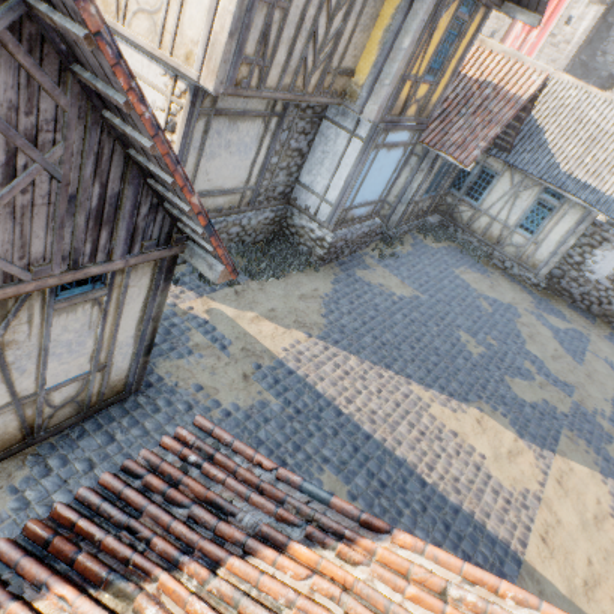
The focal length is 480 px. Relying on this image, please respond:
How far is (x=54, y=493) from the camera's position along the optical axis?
19.0 ft

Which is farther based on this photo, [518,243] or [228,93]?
[518,243]

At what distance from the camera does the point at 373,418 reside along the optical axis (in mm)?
9772

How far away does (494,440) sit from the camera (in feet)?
35.8

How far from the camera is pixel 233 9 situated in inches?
312

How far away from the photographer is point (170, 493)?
3.03 metres

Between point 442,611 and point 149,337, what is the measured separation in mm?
5586

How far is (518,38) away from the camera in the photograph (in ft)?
157

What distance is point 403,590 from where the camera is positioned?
104 inches

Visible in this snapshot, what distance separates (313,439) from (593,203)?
50.1ft

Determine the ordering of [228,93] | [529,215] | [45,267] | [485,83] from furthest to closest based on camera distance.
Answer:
[529,215]
[485,83]
[228,93]
[45,267]

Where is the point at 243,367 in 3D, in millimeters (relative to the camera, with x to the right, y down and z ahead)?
(-1277, 1226, 9364)

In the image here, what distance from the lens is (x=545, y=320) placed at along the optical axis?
18.1 m

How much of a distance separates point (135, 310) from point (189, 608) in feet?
15.3

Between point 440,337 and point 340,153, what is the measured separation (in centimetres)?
565

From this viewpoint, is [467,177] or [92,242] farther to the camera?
[467,177]

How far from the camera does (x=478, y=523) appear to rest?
8.64m

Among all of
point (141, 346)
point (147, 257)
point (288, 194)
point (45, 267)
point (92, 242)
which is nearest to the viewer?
point (45, 267)

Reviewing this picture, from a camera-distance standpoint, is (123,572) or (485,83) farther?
(485,83)

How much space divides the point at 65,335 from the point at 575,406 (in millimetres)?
13394

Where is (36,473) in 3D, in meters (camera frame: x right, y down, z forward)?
(-3.62, 2.24, 5.90)

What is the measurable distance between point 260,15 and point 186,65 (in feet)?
4.77

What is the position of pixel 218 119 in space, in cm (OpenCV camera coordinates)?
(-181, -366, 986)
